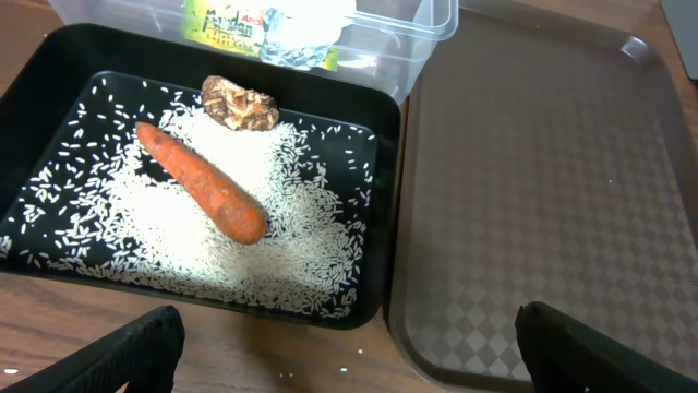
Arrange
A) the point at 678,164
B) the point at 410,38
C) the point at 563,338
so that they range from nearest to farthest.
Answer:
the point at 563,338 → the point at 410,38 → the point at 678,164

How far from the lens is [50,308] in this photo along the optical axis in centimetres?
22.3

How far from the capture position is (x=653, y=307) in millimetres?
289

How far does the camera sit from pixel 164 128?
283mm

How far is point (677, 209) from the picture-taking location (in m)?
0.334

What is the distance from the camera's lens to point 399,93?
0.316 m

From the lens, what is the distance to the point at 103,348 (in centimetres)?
6.7

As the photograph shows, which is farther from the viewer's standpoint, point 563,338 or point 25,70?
point 25,70

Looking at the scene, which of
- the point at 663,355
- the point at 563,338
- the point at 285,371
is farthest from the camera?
the point at 663,355

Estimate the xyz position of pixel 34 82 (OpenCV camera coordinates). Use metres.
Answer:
(-0.227, -0.082, 0.251)

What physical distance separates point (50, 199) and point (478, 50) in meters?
0.406

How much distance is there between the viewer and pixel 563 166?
0.333m

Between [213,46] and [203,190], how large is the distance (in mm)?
125

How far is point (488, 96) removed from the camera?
35.3 centimetres

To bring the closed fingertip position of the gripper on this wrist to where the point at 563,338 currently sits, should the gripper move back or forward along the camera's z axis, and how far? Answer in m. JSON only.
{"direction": "back", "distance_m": 0.019}

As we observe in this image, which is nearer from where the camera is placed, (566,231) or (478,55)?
(566,231)

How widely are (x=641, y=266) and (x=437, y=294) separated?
190mm

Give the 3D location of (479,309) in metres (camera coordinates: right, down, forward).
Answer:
(0.096, 0.084, 0.265)

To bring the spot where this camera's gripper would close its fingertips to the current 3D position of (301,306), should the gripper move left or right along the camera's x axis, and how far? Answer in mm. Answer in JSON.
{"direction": "left", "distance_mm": 34}

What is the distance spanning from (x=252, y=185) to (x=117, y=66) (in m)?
0.155

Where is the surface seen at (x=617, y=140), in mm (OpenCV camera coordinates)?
(272, -58, 358)

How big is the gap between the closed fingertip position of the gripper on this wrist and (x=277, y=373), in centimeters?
16.2

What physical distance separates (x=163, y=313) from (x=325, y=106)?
0.243 m

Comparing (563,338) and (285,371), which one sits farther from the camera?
(285,371)

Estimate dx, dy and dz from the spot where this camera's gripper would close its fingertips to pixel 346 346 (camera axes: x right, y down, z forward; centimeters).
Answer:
(-0.3, 6.8, 14.6)

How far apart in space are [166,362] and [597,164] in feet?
1.273

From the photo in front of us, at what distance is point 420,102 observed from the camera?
1.104 ft
